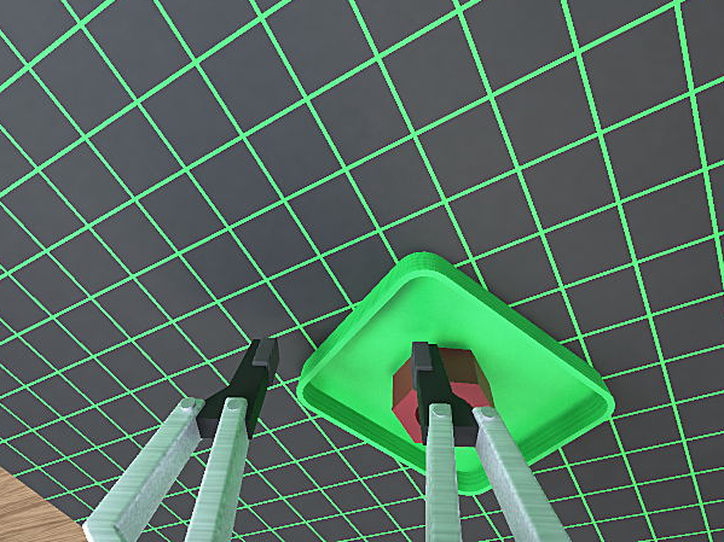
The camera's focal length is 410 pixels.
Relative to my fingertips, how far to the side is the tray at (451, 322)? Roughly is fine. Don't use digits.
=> Forty-five millimetres right
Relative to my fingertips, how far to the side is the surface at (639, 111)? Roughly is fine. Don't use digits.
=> Ninety-six millimetres right
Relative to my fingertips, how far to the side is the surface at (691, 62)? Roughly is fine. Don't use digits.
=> One hundred seven millimetres right
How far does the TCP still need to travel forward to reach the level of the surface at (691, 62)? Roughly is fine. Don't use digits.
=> Twelve millimetres
